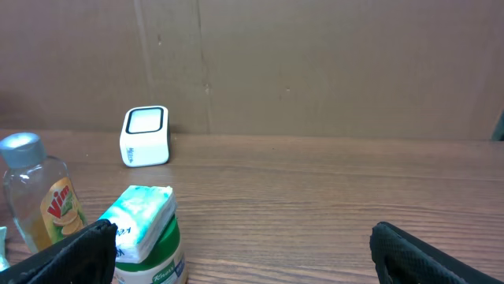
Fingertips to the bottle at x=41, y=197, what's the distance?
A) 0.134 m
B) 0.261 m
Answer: B) 0.261 m
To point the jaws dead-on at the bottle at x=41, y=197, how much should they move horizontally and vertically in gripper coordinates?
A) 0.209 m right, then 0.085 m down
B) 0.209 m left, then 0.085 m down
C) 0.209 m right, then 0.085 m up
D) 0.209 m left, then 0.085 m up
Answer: B) 0.209 m left, then 0.085 m down
